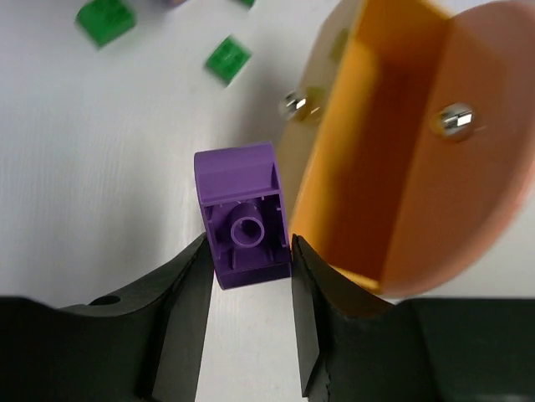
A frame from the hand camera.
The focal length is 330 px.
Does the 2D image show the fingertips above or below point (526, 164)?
In the 2D image, the fingertips are below point (526, 164).
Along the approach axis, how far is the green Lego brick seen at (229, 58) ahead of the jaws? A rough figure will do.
261mm from the fingertips.
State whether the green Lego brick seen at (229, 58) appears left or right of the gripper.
Left, that's it.
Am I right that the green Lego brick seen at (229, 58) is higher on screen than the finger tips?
Yes.
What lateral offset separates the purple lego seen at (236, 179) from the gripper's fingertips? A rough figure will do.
Best guess: 5mm to the left.
